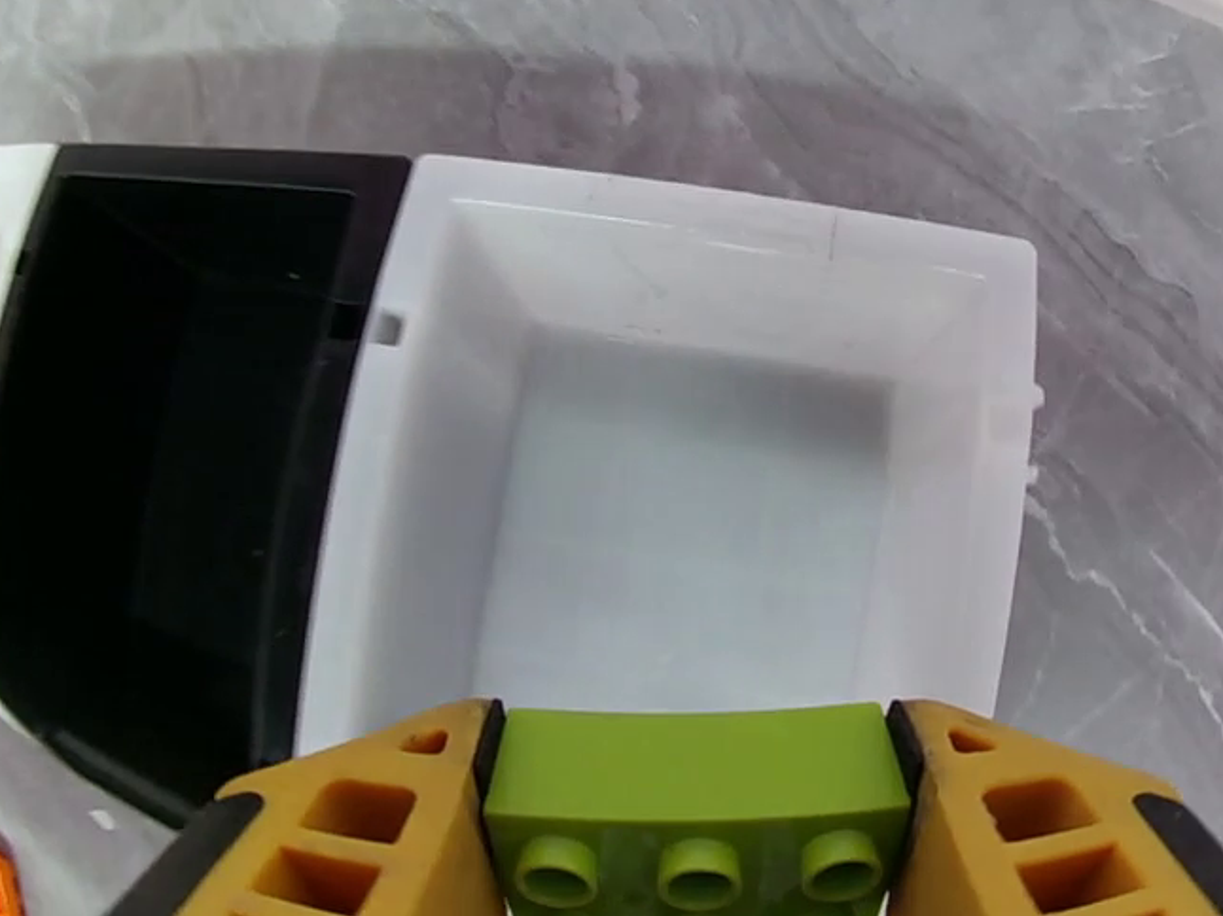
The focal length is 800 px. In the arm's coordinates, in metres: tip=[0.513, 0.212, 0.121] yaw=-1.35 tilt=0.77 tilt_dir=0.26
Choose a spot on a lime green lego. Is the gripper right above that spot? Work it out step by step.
Lime green lego: pixel (697, 788)
Going straight down, the gripper lands at: (706, 742)
Offset right in the picture ≈ -0.001 m
Offset up in the picture ≈ -0.001 m
Picture right, in the arm's axes = (cos(yaw), sin(yaw)) = (cos(-1.35), sin(-1.35)) = (0.219, -0.976)
Picture up, in the arm's axes = (-sin(yaw), cos(yaw)) = (0.976, 0.219)
Move = offset right × picture right + offset up × picture up = -0.001 × (0.219, -0.976) + (-0.001) × (0.976, 0.219) = (-0.001, 0.001) m
New position = tip + move = (0.513, 0.212) + (-0.001, 0.001) = (0.512, 0.213) m
Distance to move = √((-0.001)² + 0.001²) = 0.001 m
Lined up (within 0.02 m)? 0.001 < 0.02, so yes
